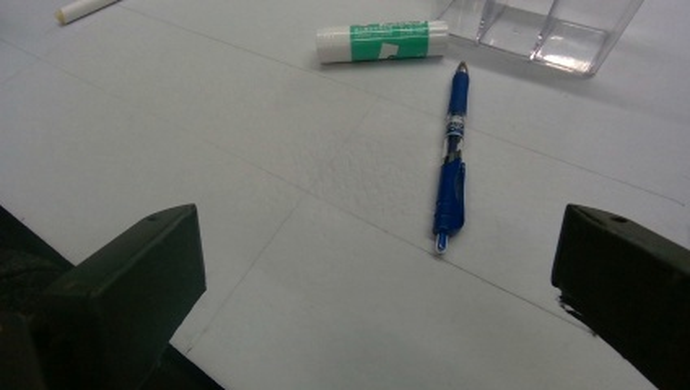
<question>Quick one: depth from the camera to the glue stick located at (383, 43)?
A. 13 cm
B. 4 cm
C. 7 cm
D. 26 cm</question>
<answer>D. 26 cm</answer>
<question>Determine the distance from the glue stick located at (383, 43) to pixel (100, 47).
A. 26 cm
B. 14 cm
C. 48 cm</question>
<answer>A. 26 cm</answer>
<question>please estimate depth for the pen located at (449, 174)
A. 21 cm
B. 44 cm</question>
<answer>A. 21 cm</answer>
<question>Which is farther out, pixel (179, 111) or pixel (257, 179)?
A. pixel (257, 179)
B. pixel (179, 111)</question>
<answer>B. pixel (179, 111)</answer>
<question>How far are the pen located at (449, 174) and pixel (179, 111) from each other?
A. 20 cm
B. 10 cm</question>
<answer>A. 20 cm</answer>
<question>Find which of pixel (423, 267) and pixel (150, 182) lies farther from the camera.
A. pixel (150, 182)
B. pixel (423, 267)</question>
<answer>A. pixel (150, 182)</answer>
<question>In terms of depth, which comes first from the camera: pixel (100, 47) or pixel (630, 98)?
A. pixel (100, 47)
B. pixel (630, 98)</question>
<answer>B. pixel (630, 98)</answer>
